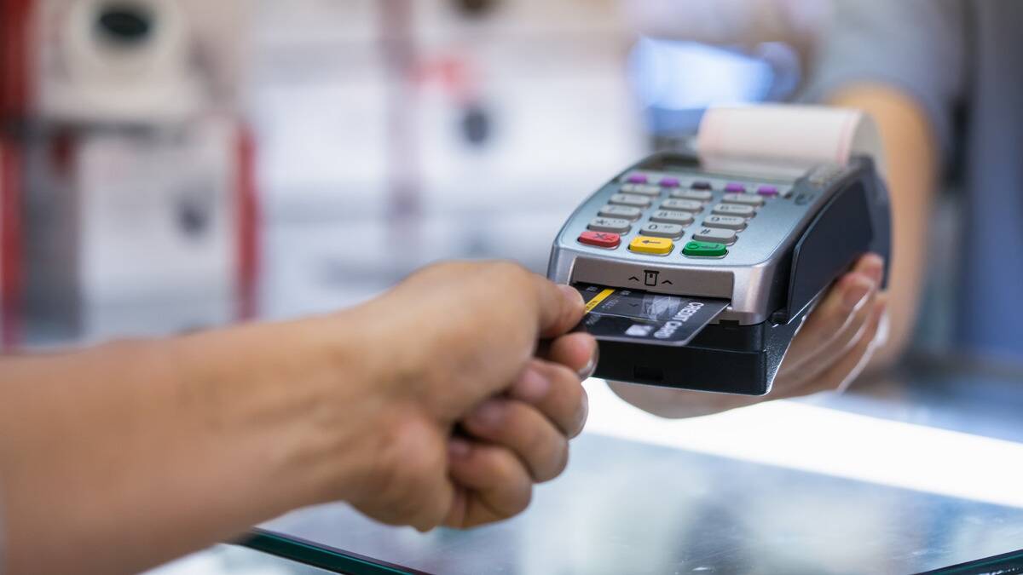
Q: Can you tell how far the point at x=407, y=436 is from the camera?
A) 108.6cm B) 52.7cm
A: B)
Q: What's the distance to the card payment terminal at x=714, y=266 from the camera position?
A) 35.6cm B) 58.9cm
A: B)
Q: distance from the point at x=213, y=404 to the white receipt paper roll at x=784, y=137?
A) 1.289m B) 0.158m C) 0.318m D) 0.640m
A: C)
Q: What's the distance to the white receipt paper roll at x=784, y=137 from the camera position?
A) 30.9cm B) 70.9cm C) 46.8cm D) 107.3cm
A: B)
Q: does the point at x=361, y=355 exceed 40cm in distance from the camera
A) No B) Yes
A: B)
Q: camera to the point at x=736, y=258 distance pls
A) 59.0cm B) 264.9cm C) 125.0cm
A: A)
